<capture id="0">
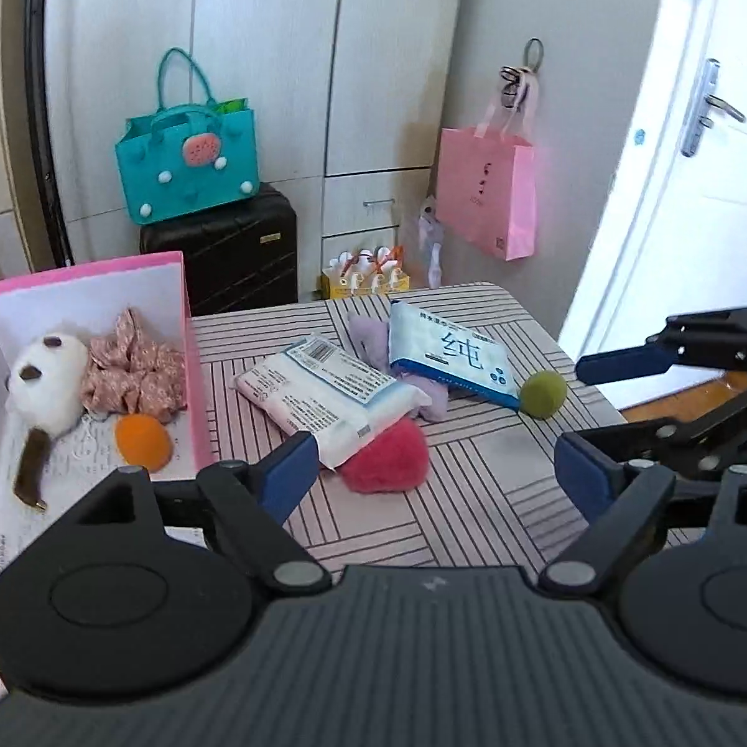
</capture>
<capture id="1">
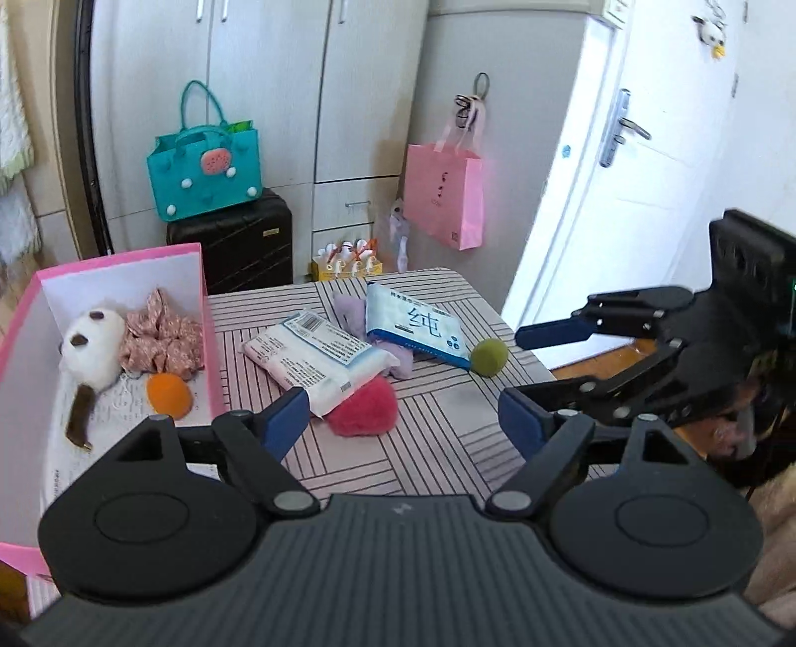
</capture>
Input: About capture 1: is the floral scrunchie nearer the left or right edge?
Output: left
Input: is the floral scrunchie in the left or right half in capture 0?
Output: left
